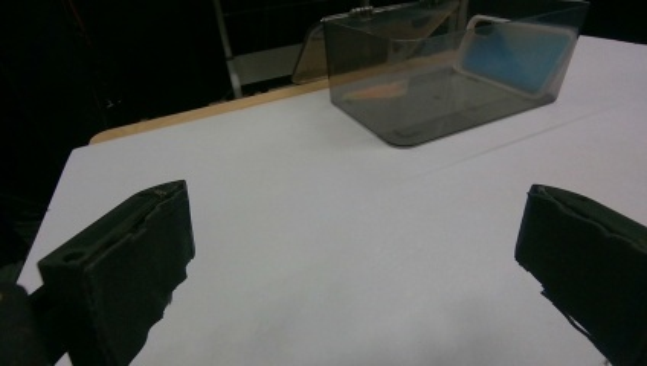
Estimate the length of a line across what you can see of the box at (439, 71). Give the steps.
True size ~ 25.6 cm
Opposite edges: (330, 82), (570, 58)
Size in pixels = sqrt((570 - 330)**2 + (82 - 58)**2) = 241 px
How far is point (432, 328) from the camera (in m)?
0.170
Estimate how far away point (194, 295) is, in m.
0.201
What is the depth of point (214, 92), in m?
1.701
